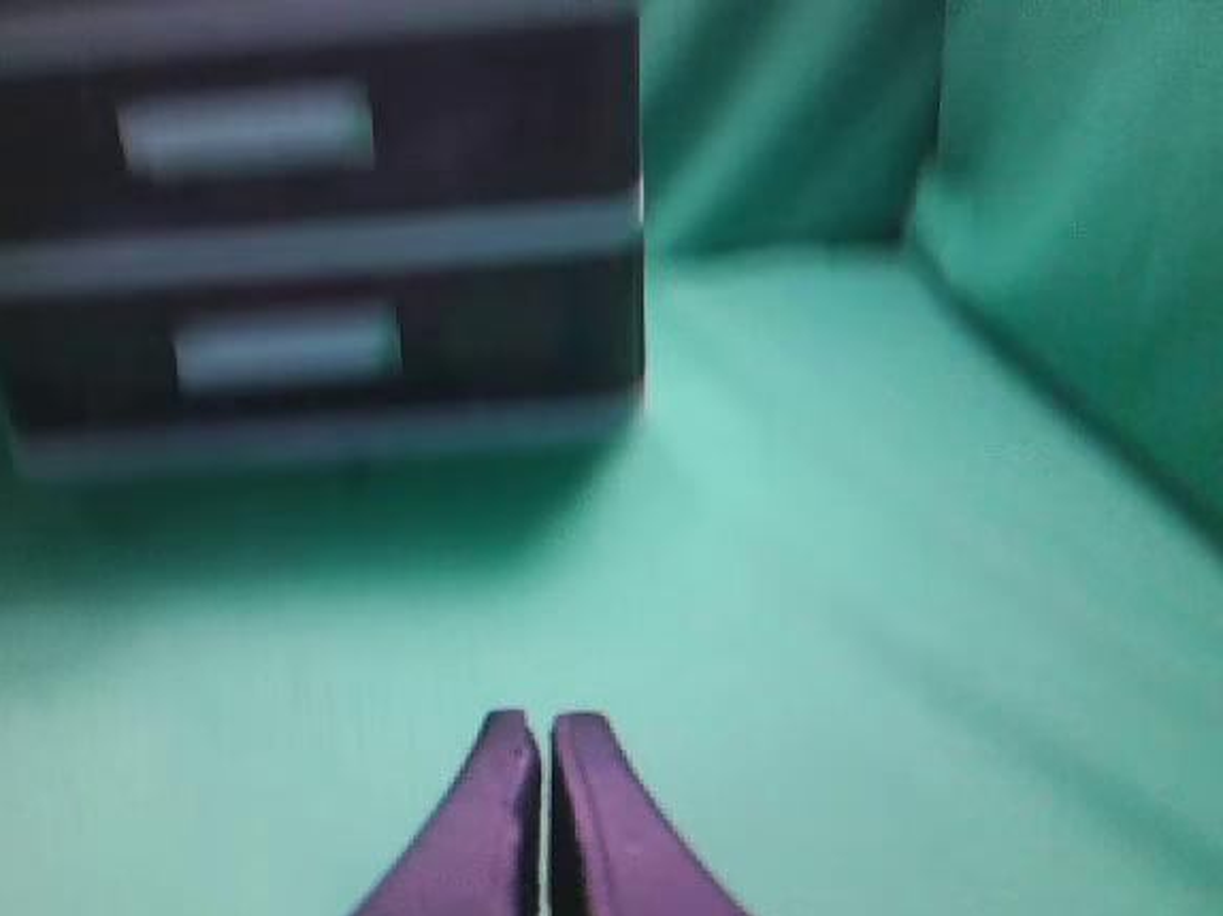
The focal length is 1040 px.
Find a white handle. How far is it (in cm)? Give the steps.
Pixel: (278, 128)
Edge pixels: (121, 141), (372, 122)
Size in the image = sqrt((372 - 121)^2 + (141 - 122)^2) = 252 px
Real size: about 11.3 cm
Distance from the camera = focal length * real size / size in the image = 1040 * 11.3 / 252 = 46.6 cm
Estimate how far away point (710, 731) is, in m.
0.339
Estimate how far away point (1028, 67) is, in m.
0.482
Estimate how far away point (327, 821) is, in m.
0.325
